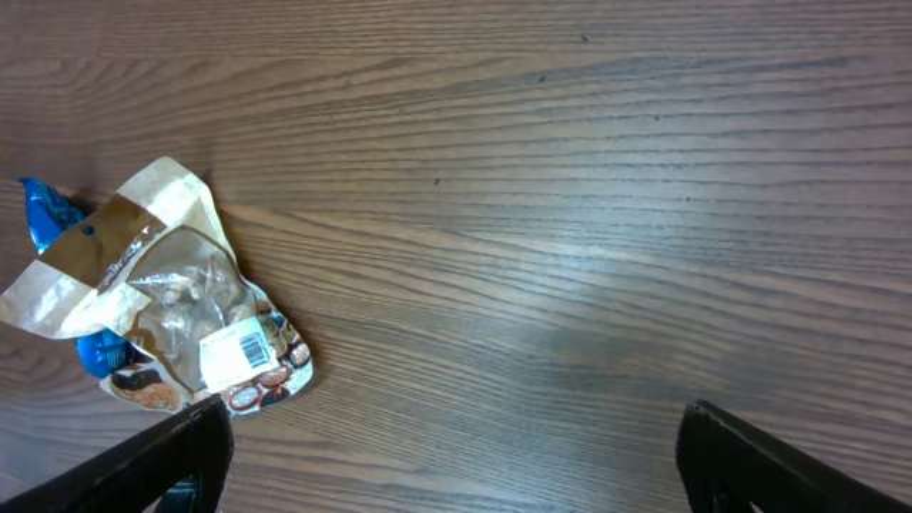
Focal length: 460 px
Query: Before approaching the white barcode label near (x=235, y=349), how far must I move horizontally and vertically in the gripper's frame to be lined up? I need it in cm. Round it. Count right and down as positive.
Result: -15, 12
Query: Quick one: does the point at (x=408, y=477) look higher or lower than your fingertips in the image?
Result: lower
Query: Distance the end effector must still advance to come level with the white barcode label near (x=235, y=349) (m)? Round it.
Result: 0.19
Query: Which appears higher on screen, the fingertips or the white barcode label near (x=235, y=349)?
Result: the white barcode label near (x=235, y=349)
